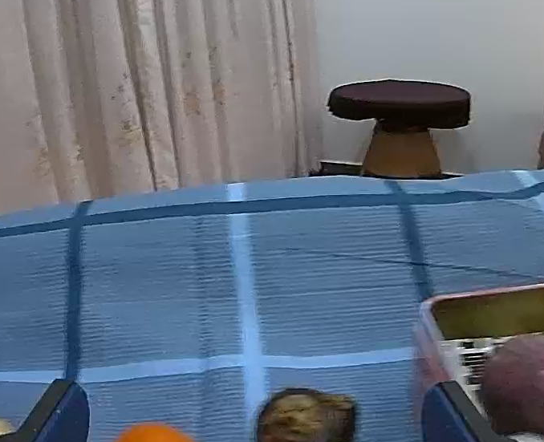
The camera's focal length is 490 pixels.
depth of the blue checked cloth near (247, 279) Around 0.28 metres.
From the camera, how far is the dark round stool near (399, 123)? About 1.98 metres from the camera.
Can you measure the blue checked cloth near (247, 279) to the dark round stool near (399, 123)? ~1.83 metres
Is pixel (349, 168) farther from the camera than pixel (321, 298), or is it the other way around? Pixel (349, 168) is deeper.
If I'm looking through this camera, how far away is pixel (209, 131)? Estimated at 1.73 metres.
